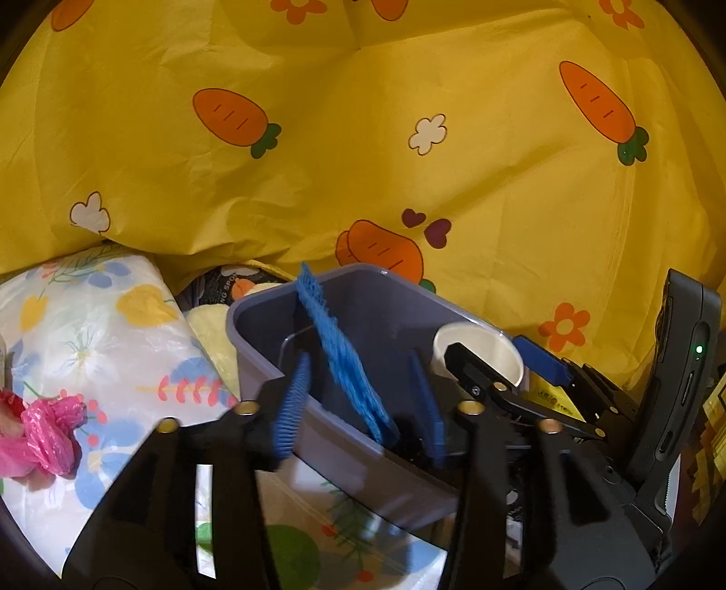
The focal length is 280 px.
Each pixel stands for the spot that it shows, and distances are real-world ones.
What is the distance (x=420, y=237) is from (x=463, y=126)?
187mm

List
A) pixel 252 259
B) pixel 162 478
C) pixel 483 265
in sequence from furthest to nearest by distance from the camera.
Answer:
1. pixel 252 259
2. pixel 483 265
3. pixel 162 478

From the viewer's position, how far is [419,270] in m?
0.450

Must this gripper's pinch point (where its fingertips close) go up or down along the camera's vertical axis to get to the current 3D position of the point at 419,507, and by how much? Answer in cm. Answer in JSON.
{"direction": "down", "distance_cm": 9.8}

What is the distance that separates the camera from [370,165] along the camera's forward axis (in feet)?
1.349

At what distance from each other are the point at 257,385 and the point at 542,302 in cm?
38.2

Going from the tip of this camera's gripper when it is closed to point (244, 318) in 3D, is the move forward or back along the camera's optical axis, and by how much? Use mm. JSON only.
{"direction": "forward", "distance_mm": 71}

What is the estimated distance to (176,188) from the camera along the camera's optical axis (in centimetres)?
32.5

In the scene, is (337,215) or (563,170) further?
(337,215)

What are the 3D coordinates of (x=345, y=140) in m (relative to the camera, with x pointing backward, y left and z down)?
(-0.422, 0.025, -0.251)

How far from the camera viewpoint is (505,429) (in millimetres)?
64

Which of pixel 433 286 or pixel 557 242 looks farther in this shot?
pixel 433 286

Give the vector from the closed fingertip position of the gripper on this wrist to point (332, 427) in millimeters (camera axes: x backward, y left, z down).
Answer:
(-3, 14, 39)

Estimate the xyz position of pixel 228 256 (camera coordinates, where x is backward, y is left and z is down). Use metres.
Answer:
(-0.449, 0.232, -0.057)

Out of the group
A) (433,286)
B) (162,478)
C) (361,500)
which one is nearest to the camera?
(162,478)

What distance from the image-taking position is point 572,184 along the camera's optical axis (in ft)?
0.873

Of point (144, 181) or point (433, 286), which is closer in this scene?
point (144, 181)

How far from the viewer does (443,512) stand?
0.391ft

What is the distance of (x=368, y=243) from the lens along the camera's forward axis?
1.454ft

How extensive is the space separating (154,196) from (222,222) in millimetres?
135

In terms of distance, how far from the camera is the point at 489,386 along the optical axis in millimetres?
117

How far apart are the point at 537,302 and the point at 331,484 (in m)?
0.358

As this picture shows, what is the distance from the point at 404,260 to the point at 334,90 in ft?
1.066

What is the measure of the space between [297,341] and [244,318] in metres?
0.092

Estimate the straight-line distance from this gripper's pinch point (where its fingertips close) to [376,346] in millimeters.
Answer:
251

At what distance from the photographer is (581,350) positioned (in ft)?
1.043

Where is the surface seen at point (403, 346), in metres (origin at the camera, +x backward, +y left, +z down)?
(-0.357, -0.058, 0.075)
